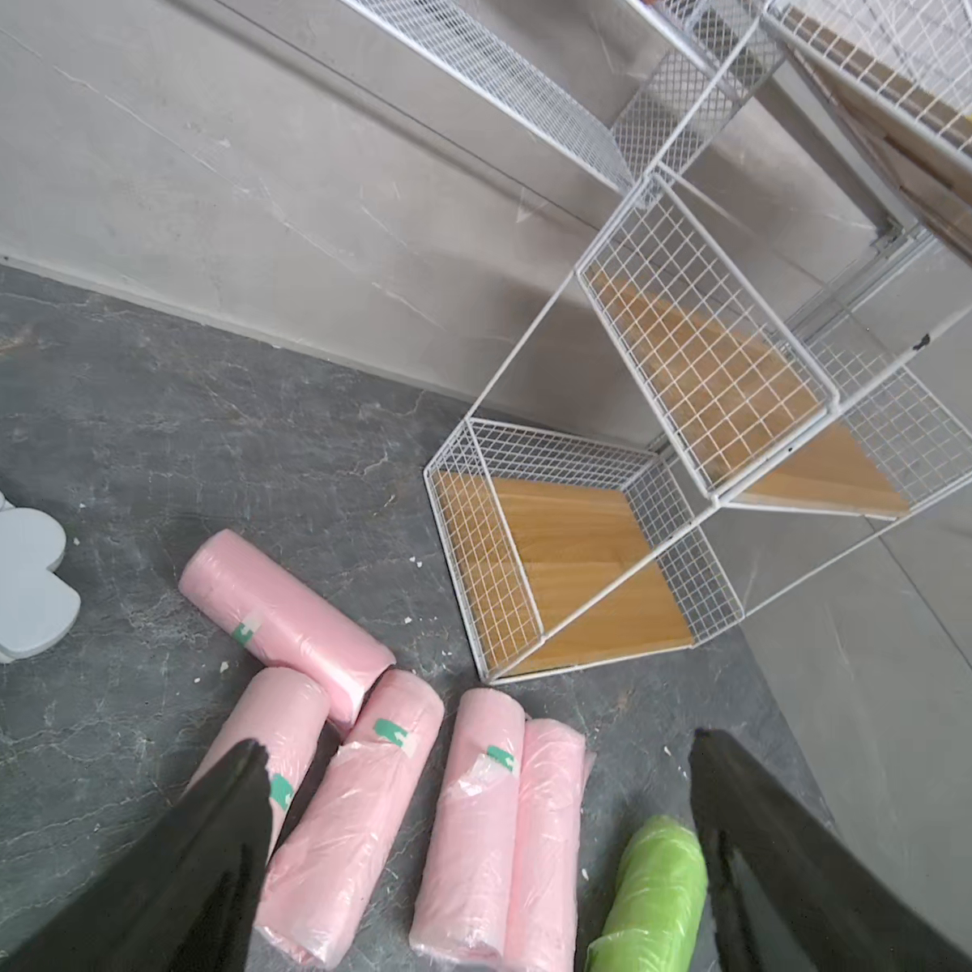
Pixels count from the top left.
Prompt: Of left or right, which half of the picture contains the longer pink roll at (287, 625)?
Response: left

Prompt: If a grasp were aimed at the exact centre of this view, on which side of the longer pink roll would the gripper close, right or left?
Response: right

